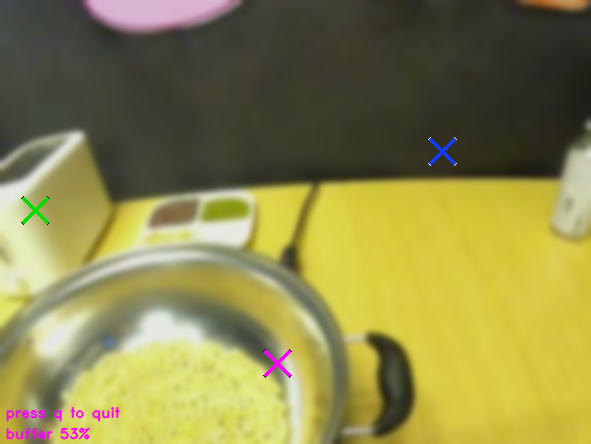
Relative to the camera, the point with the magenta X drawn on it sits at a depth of 302 mm.
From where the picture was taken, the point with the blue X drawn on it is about 620 mm away.
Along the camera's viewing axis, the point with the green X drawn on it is 456 mm out.
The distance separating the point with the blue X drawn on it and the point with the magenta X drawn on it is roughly 457 mm.
